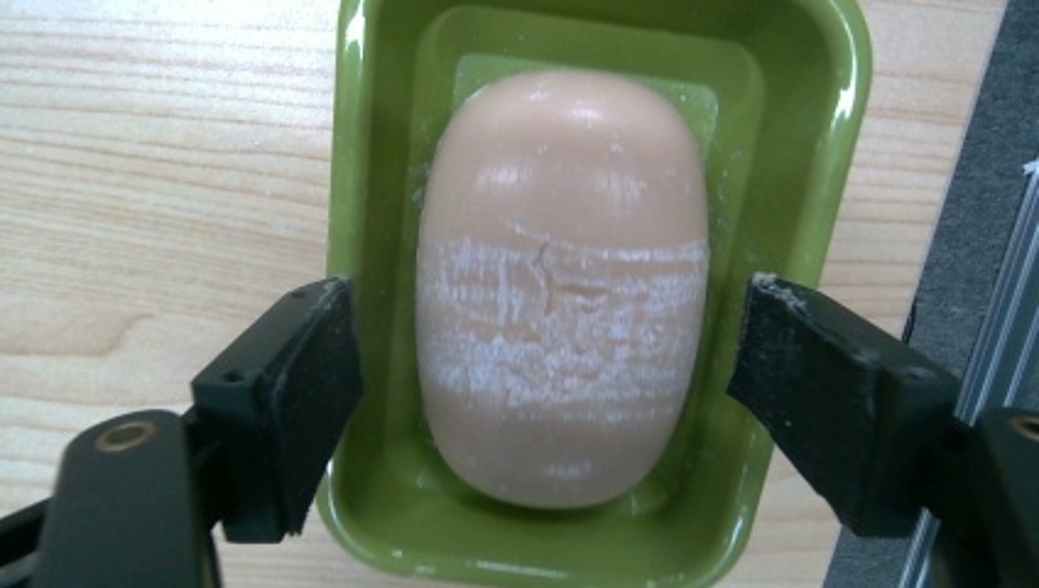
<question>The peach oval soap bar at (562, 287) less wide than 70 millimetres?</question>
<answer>Yes.</answer>
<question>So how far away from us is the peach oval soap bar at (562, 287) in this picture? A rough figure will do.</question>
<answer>8 centimetres.</answer>
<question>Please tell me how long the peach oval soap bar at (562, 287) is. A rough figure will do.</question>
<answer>8 centimetres.</answer>
